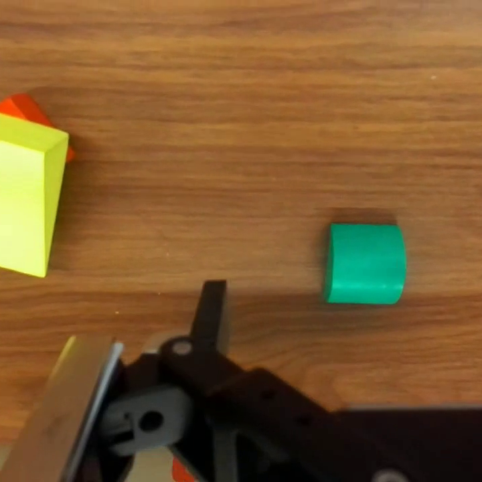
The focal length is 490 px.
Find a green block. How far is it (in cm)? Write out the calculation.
Pixel: (367, 265)
Endpoints: (327, 263), (405, 265)
Apparent size = √((405 − 327)² + (265 − 263)²) = 78 px
True size ≈ 3.0 cm
Distance from the camera = focal length × true size / apparent size = 490 × 3.0 / 78 = 18.8 cm
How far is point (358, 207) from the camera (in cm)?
20.5
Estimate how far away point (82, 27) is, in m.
0.176
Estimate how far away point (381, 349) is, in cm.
23.6
